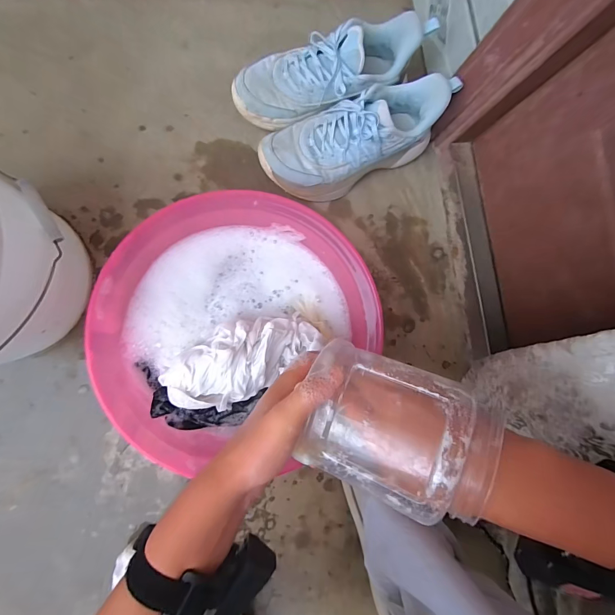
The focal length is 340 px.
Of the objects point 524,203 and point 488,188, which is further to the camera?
point 488,188

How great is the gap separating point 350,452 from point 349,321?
0.242 metres

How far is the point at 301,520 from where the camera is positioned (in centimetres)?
52.3

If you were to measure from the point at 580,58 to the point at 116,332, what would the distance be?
0.611 metres

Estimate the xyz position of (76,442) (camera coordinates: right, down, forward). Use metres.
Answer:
(-0.330, 0.192, 0.480)

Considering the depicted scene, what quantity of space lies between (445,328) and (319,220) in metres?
0.299

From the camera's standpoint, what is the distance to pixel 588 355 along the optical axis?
306 millimetres

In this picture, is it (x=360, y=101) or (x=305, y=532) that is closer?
(x=360, y=101)

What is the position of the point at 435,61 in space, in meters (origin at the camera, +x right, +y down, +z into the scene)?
(0.203, -0.389, 0.533)

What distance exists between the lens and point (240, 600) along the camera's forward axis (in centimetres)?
27.8

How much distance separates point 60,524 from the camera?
0.469m

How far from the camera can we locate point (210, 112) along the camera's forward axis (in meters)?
0.520

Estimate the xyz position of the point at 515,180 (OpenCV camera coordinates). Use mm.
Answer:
(292, -178, 475)

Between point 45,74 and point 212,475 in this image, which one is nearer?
point 212,475

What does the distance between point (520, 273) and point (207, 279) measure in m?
0.450

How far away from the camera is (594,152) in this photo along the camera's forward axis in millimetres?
373

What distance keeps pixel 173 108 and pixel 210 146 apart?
77mm

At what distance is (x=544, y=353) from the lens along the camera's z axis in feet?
1.151

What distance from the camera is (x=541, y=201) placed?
44.5cm

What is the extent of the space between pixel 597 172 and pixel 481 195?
174 mm

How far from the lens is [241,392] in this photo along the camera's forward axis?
40.4 centimetres
